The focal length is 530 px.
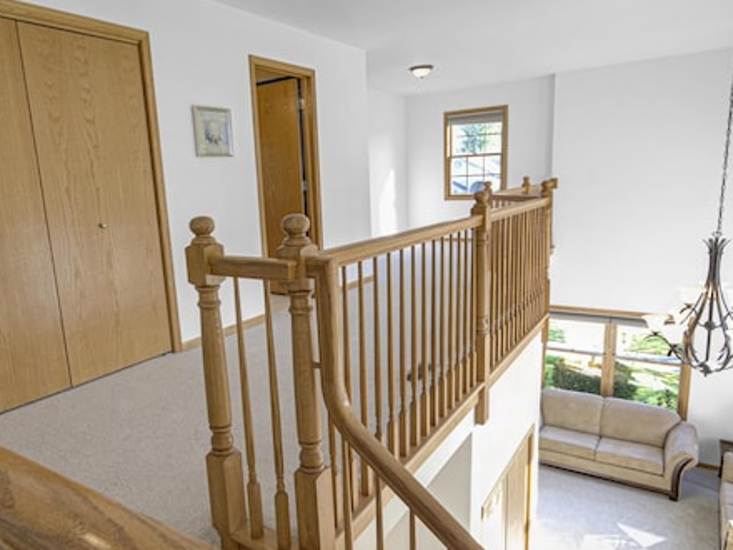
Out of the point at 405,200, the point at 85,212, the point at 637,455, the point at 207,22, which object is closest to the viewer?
the point at 85,212

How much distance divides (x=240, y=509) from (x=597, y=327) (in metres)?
7.20

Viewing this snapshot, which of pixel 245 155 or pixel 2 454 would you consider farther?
pixel 245 155

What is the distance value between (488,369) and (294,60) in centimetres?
280

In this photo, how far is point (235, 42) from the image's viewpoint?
11.7 feet

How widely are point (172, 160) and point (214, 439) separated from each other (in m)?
2.14

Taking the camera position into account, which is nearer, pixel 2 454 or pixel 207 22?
pixel 2 454

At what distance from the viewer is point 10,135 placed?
2.40 meters

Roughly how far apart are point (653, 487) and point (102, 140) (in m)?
7.28

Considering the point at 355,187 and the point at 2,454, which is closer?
the point at 2,454

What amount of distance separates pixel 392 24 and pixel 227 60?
146cm

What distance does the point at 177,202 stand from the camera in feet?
10.6

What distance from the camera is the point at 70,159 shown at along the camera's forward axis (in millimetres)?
2660

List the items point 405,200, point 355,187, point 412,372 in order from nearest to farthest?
point 412,372 → point 355,187 → point 405,200

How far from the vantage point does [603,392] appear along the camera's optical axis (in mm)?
8071

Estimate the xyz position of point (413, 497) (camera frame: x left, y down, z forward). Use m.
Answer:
(-0.13, 0.61, 1.46)

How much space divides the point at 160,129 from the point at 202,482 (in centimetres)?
211

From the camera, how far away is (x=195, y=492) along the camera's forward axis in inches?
73.0

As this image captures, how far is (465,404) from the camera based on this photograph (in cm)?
269

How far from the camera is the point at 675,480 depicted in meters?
6.68

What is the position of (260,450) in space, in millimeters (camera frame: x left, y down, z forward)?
(441, 727, 2142)

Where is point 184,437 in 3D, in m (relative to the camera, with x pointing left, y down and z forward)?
(0.81, 0.71, 2.25)

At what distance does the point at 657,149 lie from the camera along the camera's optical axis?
661 cm
